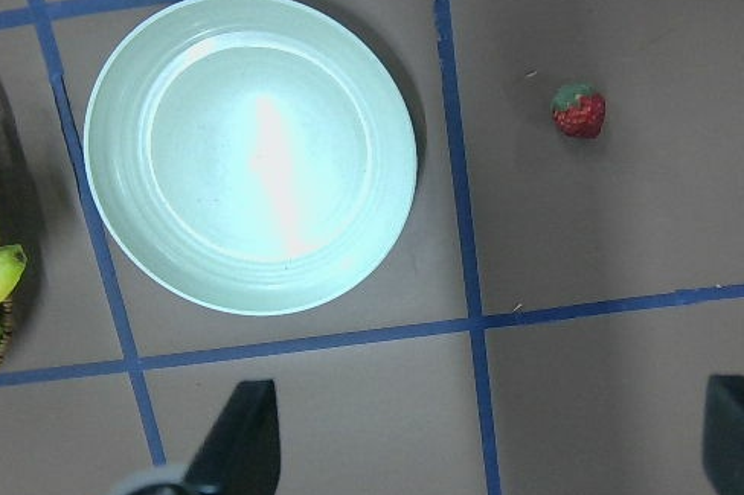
1. Along the line the hand is pointing, how far ahead of the fingertips does the plate at [252, 148] lie?
292 mm
2. how far up or down should you move the gripper, in its own frame, to line up on the plate at [252, 148]?
23 mm up
3. Horizontal alignment with the plate at [252, 148] requires moving which way, left or right?
left
